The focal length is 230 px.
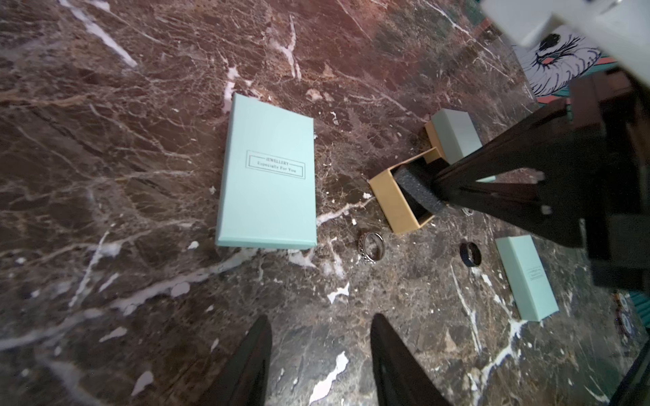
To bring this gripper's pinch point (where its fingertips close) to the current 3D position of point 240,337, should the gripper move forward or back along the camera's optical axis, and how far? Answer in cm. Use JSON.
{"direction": "forward", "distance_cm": 2.6}

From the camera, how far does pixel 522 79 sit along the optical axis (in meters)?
0.528

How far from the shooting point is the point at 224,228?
10.7 cm

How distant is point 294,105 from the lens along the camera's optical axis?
0.611 ft

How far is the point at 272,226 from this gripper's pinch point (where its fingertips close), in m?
0.049

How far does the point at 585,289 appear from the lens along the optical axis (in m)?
0.339

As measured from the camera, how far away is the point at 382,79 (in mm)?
257

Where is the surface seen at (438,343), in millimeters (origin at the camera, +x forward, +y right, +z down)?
(181, 94, 109)

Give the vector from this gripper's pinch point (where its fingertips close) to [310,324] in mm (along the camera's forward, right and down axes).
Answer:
(44, -6, 23)

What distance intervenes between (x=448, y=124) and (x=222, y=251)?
243 mm

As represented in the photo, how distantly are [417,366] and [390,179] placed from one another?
0.131 m

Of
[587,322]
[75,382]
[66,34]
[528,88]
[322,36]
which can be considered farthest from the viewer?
[528,88]

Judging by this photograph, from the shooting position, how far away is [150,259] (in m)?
0.113

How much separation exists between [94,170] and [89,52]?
68 mm

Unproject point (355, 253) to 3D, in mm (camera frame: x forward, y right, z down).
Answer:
(170, 27, 39)

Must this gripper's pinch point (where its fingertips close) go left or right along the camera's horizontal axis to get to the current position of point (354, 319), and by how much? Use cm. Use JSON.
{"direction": "right", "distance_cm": 2.4}

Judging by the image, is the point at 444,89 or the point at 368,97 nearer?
the point at 368,97

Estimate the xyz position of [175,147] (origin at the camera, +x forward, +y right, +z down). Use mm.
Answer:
(134, -84, -27)

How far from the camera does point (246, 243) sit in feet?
0.377

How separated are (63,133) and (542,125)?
0.821 feet

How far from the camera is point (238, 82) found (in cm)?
16.8

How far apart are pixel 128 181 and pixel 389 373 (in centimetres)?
14.3

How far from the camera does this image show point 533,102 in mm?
513

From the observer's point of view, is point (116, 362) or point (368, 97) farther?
point (368, 97)

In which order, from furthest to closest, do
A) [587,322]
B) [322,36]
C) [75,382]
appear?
[587,322], [322,36], [75,382]

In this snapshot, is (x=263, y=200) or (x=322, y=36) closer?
(x=263, y=200)

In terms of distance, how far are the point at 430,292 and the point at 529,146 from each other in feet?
0.415
